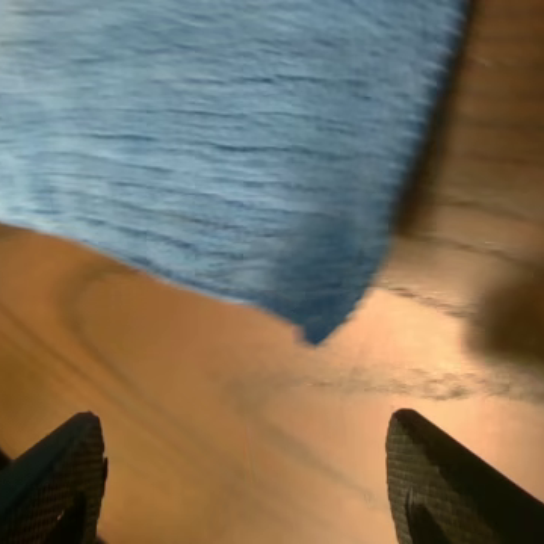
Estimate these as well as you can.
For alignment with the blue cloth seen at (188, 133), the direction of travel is left.
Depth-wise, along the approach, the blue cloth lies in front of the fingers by 0.054 m.
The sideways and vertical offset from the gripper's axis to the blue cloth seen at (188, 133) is 0.013 m left and 0.051 m up.
